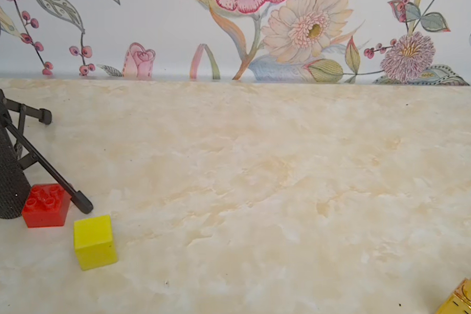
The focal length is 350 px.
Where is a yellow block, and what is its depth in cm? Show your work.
Location: (94, 231)
Opposite edges: (89, 218), (98, 266)
Size in the image = √((98 - 89)² + (266 - 218)²) = 49 px
True size ≈ 3.9 cm
Depth = focal length · true size / size in the image = 350 · 3.9 / 49 = 27.9 cm
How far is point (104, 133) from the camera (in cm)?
43.8
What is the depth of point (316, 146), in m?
0.457
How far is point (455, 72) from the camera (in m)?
0.639
